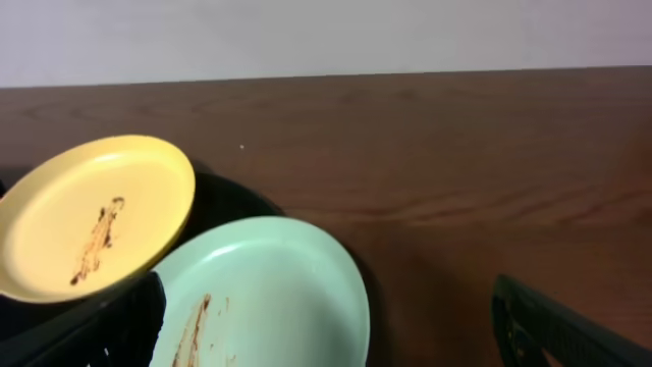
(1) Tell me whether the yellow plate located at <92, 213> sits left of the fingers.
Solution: yes
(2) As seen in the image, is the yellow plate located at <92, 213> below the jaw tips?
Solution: no
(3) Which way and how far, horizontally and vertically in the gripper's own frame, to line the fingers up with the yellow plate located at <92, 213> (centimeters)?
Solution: left 23.4, then down 9.5
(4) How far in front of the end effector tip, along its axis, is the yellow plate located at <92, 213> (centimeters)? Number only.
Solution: 21.3
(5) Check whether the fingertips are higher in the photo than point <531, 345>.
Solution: yes
